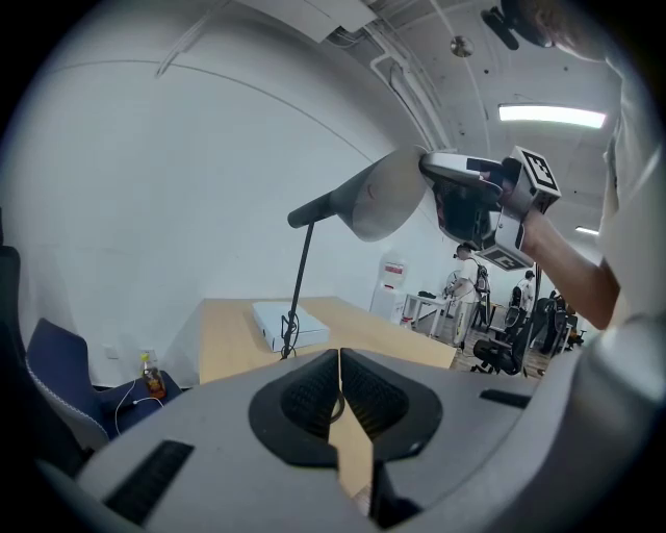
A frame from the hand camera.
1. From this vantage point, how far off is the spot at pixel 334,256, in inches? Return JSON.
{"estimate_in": 51.1}
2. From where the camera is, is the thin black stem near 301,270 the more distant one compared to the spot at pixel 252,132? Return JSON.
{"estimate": false}
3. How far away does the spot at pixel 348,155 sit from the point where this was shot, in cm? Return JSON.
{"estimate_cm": 119.0}
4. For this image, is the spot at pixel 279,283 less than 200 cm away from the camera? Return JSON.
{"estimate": true}
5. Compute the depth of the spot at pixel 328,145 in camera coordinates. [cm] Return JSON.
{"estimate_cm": 105.5}
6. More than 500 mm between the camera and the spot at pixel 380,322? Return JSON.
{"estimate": true}
